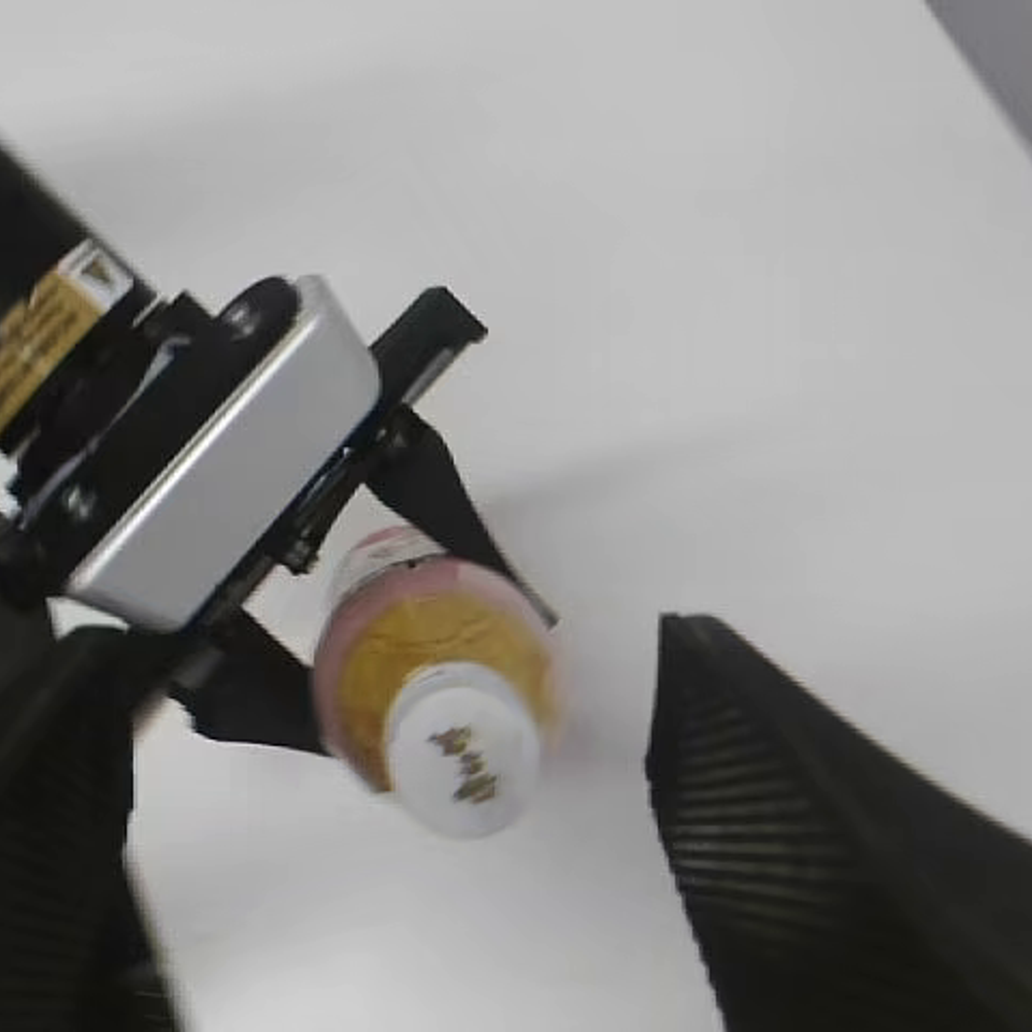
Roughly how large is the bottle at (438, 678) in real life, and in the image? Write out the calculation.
Physical size ≈ 5.8 cm
Opposite edges: (379, 790), (494, 572)
Apparent size = √((494 - 379)² + (790 - 572)²) = 246 px
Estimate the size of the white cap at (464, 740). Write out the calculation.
Physical size ≈ 3.2 cm
Opposite edges: (464, 663), (464, 837)
Apparent size = 837 - 663 = 174 px
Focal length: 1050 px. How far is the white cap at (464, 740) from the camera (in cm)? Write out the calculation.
Depth = focal length × physical size / apparent size = 1050 × 3.2 / 174 = 19.3 cm
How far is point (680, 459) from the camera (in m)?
0.492
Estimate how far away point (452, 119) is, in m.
0.571
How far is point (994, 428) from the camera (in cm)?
49.4
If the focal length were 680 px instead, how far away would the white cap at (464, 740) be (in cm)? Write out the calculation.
Depth = focal length × physical size / apparent size = 680 × 3.2 / 174 = 12.5 cm
